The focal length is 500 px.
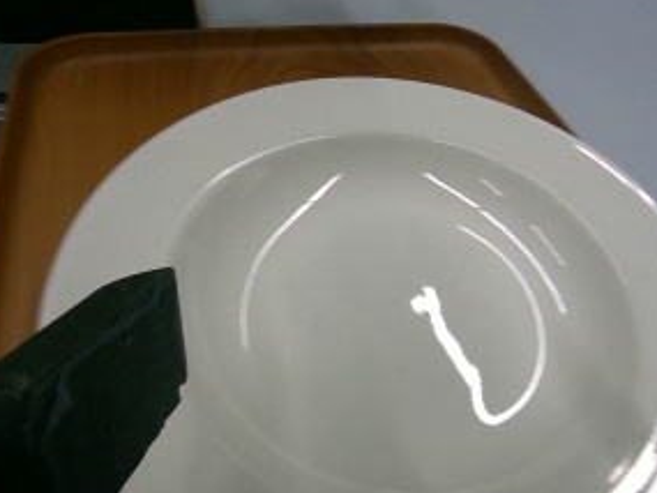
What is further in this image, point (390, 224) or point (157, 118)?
point (157, 118)

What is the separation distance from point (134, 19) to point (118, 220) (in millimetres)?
217

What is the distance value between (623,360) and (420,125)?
121mm

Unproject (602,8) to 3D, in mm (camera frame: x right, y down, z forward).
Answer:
(233, -204, 404)

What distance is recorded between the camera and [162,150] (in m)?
0.191

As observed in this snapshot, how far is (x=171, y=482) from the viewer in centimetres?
14.5

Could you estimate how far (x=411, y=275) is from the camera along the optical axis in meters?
0.198

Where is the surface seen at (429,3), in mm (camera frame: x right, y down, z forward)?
(77, -184, 375)

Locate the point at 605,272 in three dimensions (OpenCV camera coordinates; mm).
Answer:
(103, 10, 176)

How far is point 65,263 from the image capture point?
0.525ft

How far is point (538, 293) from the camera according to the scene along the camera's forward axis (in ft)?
0.637

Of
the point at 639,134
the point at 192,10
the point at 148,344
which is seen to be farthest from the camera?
the point at 192,10

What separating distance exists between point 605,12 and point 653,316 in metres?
0.352

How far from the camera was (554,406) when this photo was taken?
0.163 meters

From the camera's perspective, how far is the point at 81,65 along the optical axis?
279 millimetres

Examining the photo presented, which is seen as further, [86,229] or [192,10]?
[192,10]

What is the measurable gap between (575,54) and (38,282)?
0.355 meters

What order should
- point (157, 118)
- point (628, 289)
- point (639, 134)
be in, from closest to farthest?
point (628, 289) < point (157, 118) < point (639, 134)

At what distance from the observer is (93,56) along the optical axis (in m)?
0.283

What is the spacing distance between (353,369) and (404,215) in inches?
3.08

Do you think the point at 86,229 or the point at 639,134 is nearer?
the point at 86,229

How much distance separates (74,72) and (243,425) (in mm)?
214

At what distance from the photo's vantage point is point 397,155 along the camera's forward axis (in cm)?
21.4
